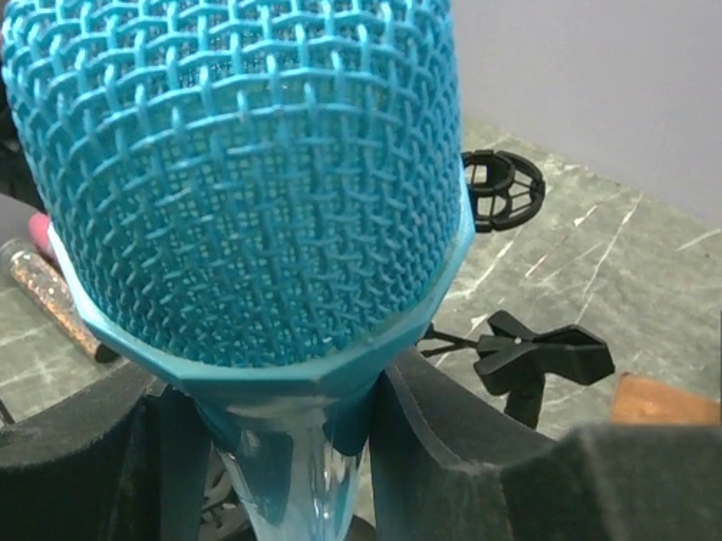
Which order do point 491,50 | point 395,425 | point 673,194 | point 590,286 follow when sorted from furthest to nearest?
point 491,50, point 673,194, point 590,286, point 395,425

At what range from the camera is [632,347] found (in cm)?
64.7

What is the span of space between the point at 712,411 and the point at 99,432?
24.65 inches

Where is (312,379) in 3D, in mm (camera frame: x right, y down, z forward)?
(-6, 13, 76)

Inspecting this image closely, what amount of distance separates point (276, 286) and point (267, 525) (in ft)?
0.286

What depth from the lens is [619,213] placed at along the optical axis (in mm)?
767

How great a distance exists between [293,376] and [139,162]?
0.103ft

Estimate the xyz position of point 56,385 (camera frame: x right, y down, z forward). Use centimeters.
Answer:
(-32.8, 12.4, 65.0)

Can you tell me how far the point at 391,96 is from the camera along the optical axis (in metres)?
0.061

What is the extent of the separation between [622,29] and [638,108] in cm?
9.4

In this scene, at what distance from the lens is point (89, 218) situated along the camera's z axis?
0.065 metres

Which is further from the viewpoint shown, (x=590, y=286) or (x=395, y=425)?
(x=590, y=286)

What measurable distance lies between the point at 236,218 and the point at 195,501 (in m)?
0.076

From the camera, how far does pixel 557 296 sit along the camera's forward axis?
2.270ft

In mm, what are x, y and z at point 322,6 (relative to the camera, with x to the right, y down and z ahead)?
(-4, -26, 59)

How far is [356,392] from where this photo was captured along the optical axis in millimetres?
98

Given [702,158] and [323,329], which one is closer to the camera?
[323,329]

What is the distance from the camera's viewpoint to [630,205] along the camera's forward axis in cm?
77.3

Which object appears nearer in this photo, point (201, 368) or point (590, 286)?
point (201, 368)

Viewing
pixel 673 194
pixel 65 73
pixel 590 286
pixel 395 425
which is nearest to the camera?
pixel 65 73

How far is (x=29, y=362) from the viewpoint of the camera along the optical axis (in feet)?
2.206

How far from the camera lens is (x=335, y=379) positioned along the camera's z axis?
0.079 meters
